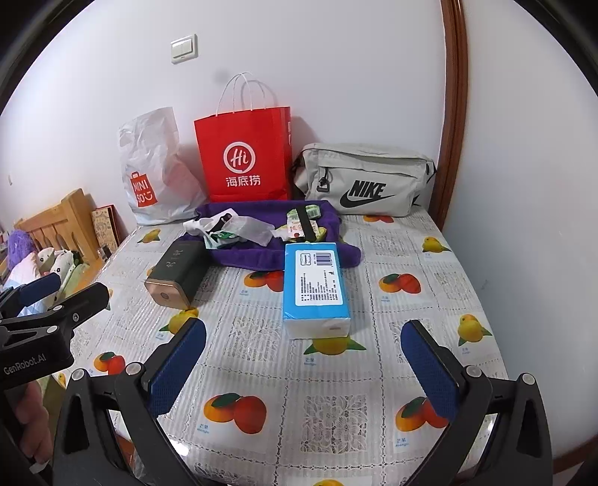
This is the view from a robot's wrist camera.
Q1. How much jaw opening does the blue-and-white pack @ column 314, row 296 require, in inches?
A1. About 3.4 in across.

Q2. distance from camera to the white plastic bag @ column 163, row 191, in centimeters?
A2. Maybe 50.1 cm.

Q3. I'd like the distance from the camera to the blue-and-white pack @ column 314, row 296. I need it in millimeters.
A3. I'd estimate 311 mm.

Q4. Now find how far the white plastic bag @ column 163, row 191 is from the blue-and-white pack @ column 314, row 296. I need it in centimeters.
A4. Best guess: 47.8 cm.

